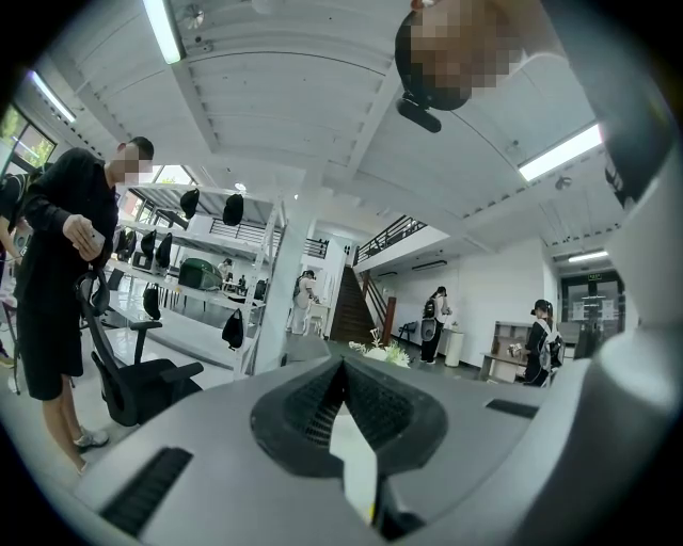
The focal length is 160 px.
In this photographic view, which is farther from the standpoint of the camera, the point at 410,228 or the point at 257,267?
the point at 410,228

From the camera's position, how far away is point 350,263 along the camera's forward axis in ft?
19.857

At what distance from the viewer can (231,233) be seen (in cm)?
562.1

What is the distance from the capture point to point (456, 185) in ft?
5.351

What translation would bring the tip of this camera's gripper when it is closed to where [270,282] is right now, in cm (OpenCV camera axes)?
(-69.4, 0.4, 142.3)

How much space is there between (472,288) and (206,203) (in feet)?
14.982

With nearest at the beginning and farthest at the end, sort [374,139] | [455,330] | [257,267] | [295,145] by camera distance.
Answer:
[257,267] → [374,139] → [295,145] → [455,330]

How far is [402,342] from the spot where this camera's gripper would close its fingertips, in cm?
460.1

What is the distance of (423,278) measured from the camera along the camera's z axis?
165.90 inches

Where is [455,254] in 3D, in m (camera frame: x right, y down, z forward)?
(2.750, -0.526, 3.345)

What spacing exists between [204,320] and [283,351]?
2342mm

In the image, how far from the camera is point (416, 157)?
145.6cm

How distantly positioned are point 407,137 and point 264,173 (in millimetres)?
4440

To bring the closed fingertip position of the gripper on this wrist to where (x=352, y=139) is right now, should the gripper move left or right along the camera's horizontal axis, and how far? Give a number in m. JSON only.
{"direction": "right", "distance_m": 0.134}

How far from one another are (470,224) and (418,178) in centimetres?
116.3

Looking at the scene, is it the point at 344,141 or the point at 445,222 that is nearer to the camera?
the point at 344,141

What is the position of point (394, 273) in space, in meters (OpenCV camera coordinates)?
(1.786, -0.092, 5.097)

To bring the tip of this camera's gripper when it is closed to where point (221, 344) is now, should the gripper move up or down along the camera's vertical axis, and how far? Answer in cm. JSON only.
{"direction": "down", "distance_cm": 52.4}

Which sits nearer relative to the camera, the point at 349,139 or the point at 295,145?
the point at 349,139

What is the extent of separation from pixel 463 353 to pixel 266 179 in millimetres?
6988

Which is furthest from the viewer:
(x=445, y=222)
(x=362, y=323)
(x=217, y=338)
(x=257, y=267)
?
(x=362, y=323)

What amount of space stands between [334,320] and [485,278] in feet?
11.019

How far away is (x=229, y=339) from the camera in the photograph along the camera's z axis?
36.37 inches

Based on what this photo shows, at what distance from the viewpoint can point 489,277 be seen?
8.320 feet

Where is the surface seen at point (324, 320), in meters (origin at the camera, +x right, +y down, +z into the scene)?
(-0.333, 1.011, 3.600)

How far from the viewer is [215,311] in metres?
3.337

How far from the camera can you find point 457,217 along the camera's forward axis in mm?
2219
